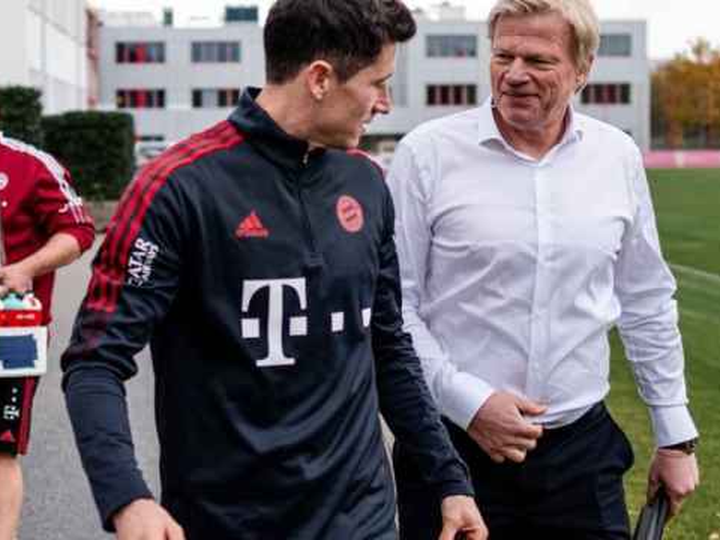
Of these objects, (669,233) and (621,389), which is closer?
(621,389)

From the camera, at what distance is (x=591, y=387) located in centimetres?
423

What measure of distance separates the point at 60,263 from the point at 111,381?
11.9 ft

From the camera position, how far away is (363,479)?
134 inches

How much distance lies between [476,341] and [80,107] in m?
65.6

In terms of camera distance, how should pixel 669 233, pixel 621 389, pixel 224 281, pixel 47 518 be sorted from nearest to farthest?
pixel 224 281
pixel 47 518
pixel 621 389
pixel 669 233

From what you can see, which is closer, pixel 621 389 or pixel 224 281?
pixel 224 281

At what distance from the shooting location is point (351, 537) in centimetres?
336

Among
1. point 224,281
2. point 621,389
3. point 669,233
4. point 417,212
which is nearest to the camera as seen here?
point 224,281

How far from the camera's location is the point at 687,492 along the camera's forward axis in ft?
14.6

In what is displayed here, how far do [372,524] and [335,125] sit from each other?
2.66 feet

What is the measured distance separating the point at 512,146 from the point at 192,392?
133 cm

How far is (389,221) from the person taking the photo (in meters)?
3.49

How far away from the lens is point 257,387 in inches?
125

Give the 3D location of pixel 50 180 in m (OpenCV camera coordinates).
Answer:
(-1.16, -0.33, 6.55)

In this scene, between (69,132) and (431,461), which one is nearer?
(431,461)

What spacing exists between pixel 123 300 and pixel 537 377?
1.44m

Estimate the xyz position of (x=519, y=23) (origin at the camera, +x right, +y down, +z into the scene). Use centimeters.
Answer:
(37, -58, 406)

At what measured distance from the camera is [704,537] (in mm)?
7165

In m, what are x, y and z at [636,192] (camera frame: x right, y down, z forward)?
(0.69, -0.19, 4.31)

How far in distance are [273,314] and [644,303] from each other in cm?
153

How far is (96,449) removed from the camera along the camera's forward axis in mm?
2882

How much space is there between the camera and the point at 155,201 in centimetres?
304
